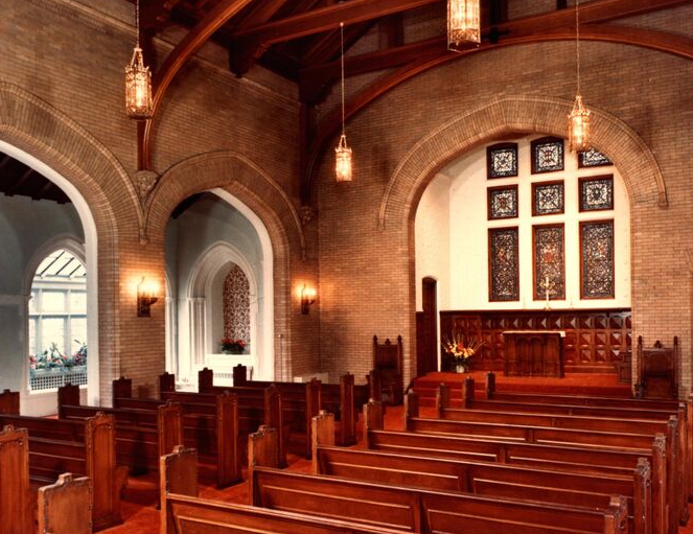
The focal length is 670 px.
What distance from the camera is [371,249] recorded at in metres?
13.7

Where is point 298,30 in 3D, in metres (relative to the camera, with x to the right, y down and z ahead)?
(-0.83, -4.06, 11.52)

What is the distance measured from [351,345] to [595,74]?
6903 millimetres

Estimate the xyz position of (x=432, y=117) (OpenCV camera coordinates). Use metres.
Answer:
(1.68, -2.93, 13.10)

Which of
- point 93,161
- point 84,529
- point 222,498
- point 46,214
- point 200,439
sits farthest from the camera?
point 46,214

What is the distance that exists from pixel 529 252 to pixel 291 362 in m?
6.21

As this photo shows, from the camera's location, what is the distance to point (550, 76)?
39.4ft

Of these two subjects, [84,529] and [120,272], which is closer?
[84,529]

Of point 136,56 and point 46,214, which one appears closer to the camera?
point 136,56

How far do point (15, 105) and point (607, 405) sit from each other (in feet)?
27.5

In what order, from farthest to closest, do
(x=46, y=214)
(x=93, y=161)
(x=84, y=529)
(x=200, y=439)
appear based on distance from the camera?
(x=46, y=214) → (x=93, y=161) → (x=200, y=439) → (x=84, y=529)

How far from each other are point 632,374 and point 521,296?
14.6 feet

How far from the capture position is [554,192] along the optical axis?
15352mm

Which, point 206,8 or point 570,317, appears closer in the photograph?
point 206,8

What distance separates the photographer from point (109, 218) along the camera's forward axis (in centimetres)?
1006

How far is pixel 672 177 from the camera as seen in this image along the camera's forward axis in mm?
11103

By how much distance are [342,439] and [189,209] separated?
28.7 feet

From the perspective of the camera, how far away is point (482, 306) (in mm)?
16021

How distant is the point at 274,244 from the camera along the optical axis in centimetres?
1357

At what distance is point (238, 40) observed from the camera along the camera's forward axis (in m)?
12.1

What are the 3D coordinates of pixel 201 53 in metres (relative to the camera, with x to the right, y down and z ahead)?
(-2.53, -3.72, 11.71)

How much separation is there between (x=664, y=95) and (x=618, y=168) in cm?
138

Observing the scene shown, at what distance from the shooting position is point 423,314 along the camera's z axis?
49.4 ft
